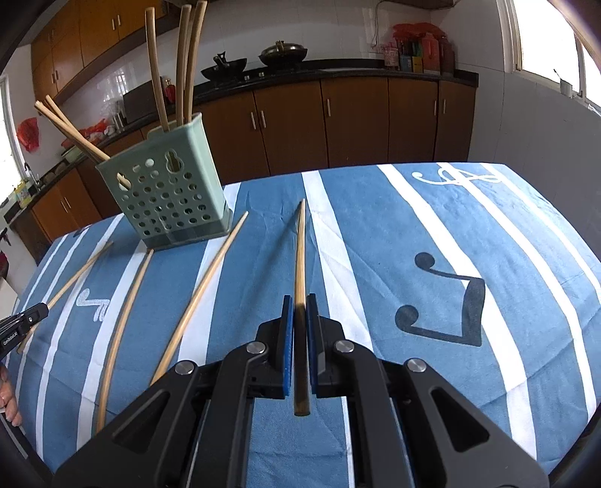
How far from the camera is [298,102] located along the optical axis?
112.1cm

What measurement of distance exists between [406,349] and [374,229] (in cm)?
13.9

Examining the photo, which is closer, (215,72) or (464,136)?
(215,72)

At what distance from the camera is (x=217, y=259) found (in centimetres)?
23.7

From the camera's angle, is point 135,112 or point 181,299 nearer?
point 181,299

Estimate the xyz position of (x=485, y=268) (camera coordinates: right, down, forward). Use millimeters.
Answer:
(193, 26, 184)

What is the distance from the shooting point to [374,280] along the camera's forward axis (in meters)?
0.199

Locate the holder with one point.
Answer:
(169, 195)

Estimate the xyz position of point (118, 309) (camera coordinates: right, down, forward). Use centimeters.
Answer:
(-21.3, 7.6, 20.1)

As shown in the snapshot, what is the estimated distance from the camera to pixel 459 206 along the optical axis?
0.264m

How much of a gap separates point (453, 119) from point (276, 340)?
70.06 inches

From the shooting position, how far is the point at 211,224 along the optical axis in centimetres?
26.2

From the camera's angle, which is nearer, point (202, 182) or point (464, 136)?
point (202, 182)

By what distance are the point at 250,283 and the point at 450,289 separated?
18.7 centimetres

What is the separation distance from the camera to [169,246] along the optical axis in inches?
10.56

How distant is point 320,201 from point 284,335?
23.8 centimetres

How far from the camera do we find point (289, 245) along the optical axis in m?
0.246

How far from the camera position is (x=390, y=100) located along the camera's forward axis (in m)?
1.125
